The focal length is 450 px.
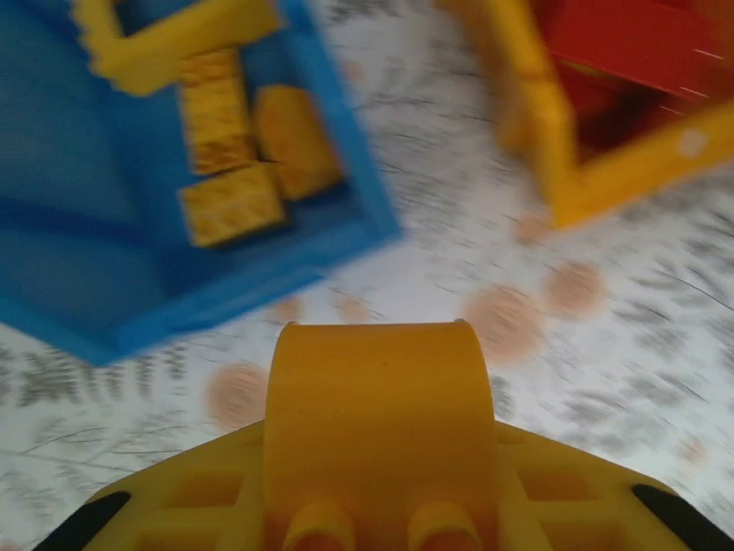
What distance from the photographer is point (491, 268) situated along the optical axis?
23.6 cm

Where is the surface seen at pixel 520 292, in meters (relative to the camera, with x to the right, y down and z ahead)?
(0.078, 0.008, 0.233)

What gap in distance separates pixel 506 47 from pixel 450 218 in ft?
0.305

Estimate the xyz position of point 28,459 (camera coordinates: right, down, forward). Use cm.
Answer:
(-20.4, 10.9, 26.3)

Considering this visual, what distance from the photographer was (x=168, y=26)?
22.6cm

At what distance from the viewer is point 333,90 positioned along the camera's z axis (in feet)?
0.443

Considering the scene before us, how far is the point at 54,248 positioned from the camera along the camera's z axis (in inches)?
7.20

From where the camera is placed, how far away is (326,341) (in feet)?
0.221

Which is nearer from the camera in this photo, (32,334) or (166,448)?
(32,334)

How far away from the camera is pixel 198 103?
236 mm

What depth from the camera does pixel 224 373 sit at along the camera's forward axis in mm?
251

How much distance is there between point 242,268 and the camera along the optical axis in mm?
249

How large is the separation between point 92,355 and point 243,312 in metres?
0.065

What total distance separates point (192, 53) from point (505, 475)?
0.259 m

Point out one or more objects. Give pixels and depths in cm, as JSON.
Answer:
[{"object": "rounded yellow brick", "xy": [373, 390], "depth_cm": 6.0}, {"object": "blue bin", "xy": [115, 287], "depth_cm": 21.1}]

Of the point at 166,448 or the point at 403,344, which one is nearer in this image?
the point at 403,344

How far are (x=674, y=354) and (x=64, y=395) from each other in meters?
0.338

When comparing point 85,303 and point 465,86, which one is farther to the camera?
point 465,86
